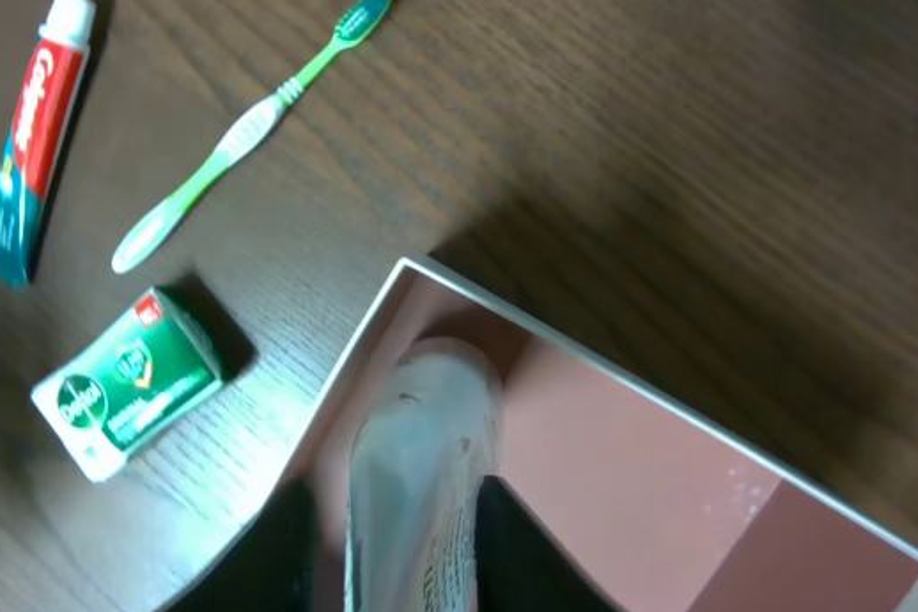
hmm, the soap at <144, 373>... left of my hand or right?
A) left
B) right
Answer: A
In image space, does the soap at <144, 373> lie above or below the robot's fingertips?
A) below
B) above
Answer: B
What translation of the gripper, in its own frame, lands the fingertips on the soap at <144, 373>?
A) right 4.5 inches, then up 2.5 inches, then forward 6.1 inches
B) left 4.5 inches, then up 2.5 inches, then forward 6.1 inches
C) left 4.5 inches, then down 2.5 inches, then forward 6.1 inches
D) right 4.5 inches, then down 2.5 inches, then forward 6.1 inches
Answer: C
